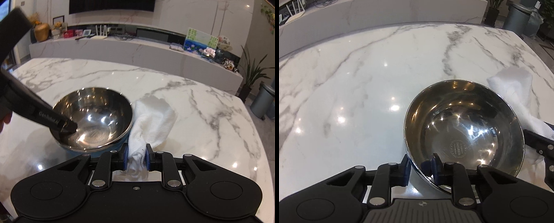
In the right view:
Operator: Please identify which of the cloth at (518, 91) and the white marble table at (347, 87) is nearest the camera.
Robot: the cloth
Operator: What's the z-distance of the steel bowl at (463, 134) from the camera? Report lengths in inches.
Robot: 7 in
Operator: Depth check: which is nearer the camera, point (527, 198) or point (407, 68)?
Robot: point (527, 198)
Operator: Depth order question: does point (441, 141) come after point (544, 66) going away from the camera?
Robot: nope
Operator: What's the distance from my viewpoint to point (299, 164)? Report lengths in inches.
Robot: 7 in
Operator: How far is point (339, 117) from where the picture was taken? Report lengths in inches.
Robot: 9 in
